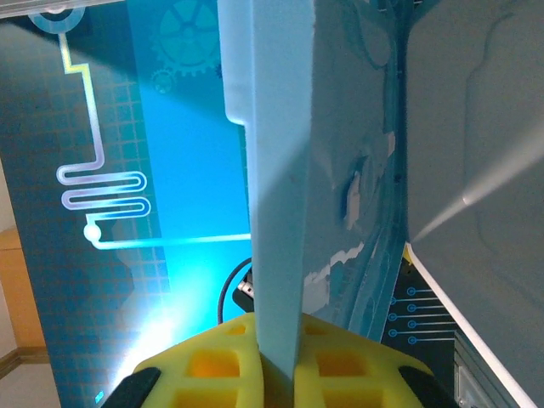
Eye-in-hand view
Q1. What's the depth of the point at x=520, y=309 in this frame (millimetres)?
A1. I'd estimate 219 millimetres.

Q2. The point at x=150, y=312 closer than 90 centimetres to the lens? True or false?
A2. true

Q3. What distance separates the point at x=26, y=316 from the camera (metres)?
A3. 1.883 metres or so.

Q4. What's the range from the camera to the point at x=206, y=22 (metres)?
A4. Roughly 0.620 metres.

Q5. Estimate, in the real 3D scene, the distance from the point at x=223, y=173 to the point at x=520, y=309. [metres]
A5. Looks like 0.537 metres.

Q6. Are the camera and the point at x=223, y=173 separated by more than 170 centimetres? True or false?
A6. false

